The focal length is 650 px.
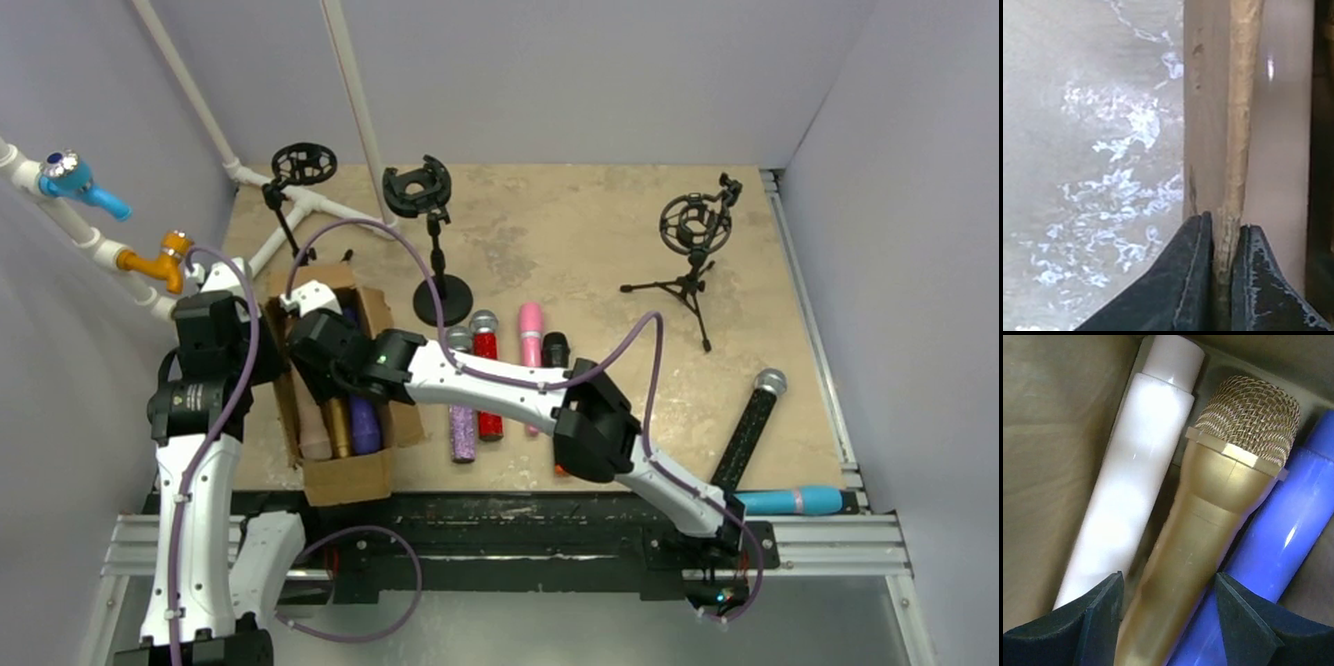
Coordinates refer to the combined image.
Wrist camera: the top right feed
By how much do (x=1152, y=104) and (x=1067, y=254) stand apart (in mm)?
88

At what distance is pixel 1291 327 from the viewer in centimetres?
8.4

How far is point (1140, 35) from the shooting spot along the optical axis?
1.106 feet

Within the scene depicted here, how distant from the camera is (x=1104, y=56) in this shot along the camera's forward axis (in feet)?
1.111

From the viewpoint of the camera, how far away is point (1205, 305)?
0.099 meters

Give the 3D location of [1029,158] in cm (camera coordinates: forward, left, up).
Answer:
(34.3, 6.9, 0.4)

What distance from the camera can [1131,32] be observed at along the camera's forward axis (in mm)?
337

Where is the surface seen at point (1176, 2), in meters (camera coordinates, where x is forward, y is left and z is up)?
(0.335, -0.005, 0.085)

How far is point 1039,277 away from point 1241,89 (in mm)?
254

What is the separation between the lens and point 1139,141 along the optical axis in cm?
34.0

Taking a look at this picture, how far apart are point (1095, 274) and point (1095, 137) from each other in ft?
0.229

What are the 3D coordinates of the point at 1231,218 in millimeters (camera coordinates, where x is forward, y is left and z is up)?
(121, -12, -10)

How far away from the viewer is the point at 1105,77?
0.339 meters

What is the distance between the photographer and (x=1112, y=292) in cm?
34.4

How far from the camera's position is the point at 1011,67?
0.342 meters
